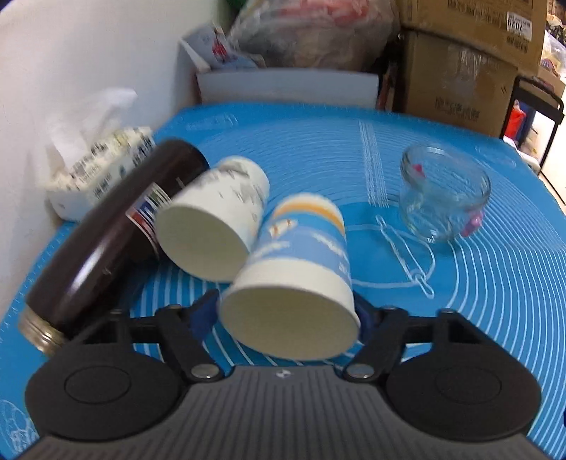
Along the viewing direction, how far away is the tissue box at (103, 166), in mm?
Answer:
218 mm
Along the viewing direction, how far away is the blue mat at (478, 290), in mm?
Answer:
163 mm
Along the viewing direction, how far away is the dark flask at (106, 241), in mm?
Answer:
137 mm
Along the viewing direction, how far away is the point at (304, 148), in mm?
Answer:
320 mm
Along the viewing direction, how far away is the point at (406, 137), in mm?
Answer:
348 mm
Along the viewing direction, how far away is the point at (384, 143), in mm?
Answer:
330 mm
